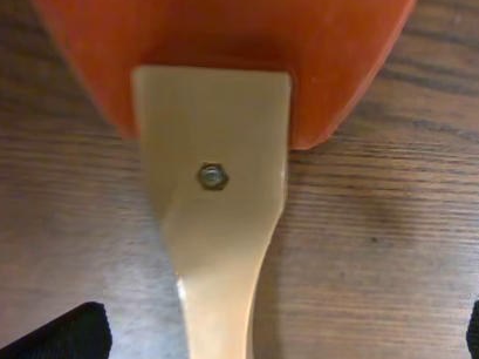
**what's the in-plane offset to the beige handle @ (213, 113) from the tool tip's line
Answer in millimeters.**
16 mm to the left and 50 mm up, then it's aligned.

